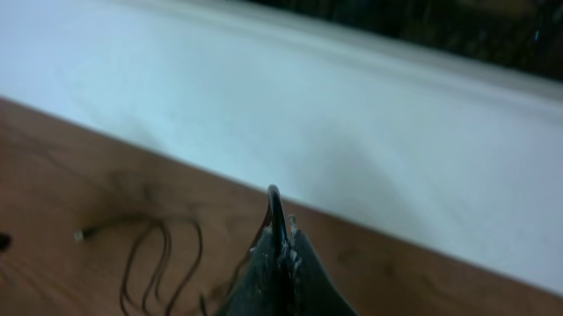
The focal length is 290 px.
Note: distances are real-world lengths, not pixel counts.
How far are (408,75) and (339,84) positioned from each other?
9.6 cm

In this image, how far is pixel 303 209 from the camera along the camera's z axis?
0.645 m

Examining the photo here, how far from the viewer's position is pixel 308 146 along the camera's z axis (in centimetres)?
53.0

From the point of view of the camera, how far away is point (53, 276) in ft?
1.615

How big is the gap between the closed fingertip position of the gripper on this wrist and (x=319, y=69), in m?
0.371

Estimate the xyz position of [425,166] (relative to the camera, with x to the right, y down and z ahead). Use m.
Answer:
(0.246, 0.016, 0.477)

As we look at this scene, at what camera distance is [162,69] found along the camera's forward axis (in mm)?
519

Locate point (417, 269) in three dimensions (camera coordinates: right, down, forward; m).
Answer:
(0.282, 0.230, 0.578)

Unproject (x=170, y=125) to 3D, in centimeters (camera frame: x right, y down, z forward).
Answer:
(-23.6, -6.7, 61.8)

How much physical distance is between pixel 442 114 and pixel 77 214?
68.9cm

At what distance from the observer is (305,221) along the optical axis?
24.61 inches

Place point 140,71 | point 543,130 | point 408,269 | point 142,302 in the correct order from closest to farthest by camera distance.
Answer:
point 543,130, point 142,302, point 140,71, point 408,269

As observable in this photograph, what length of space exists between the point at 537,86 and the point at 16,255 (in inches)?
33.64

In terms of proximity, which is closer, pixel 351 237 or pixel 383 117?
pixel 383 117

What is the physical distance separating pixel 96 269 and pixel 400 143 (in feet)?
1.884

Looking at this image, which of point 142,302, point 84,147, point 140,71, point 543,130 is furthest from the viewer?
point 84,147

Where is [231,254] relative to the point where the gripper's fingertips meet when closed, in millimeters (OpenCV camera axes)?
(-92, 157, 461)

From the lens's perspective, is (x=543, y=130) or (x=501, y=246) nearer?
(x=543, y=130)

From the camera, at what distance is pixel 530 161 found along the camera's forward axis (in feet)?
1.351

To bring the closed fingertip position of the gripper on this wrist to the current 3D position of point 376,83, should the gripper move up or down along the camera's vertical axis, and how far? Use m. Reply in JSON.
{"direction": "up", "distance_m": 0.140}

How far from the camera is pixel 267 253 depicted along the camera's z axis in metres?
0.081

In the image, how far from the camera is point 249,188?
66.9 cm

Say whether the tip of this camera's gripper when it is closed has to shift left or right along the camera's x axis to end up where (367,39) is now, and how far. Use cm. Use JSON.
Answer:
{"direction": "right", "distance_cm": 12.3}

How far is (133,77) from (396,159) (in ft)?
1.691

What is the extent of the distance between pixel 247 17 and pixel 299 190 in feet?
1.190

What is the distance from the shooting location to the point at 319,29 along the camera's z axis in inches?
15.95

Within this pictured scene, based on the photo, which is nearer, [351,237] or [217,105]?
[217,105]
